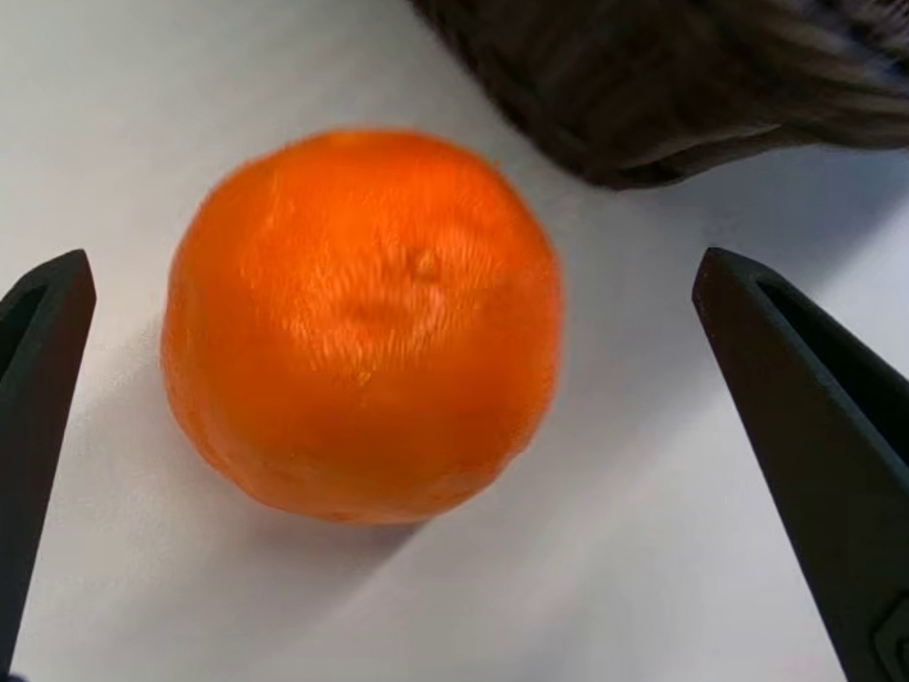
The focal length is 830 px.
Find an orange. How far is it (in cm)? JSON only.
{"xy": [367, 303], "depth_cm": 13.0}
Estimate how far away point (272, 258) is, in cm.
13.2
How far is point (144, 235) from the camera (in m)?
0.203
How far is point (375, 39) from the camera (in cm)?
23.8
